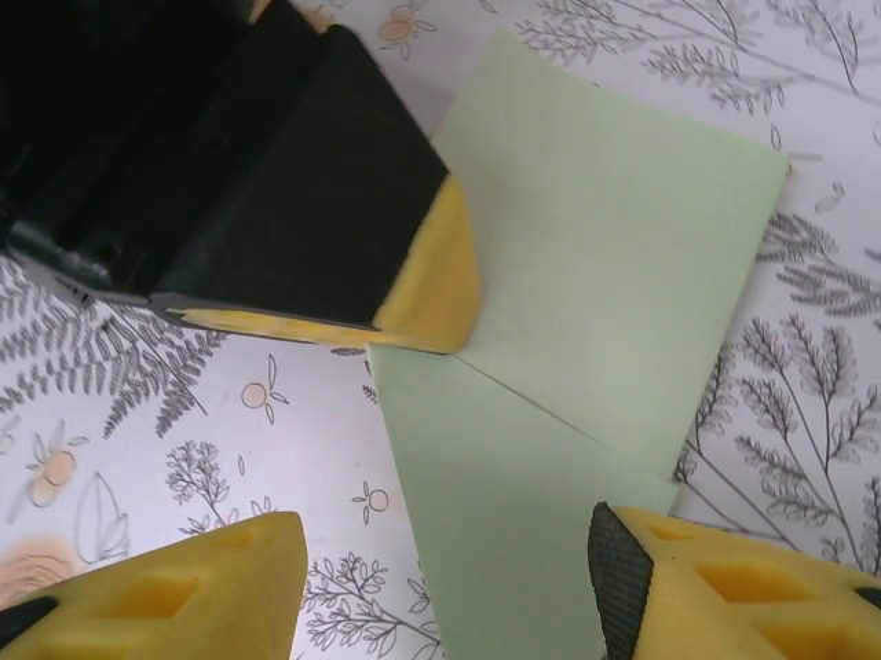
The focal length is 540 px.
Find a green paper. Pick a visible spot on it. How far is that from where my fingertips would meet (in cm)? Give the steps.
Where the fingertips would meet: at (451, 534), depth ≈ 9.3 cm
Green paper: at (503, 481), depth ≈ 14.6 cm
Ahead = object depth − fingertip depth = 14.6 − 9.3 = 5.3 cm
Right of the fingertips ≈ 1.5 cm
Down from the fingertips ≈ 0.6 cm
Straight-line distance = √(ahead² + right² + down²) = √(5.3² + 1.5² + 0.6²) = 5.5 cm
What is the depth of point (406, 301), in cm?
10.2
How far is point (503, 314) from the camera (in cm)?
16.3
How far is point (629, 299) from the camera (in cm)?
15.9
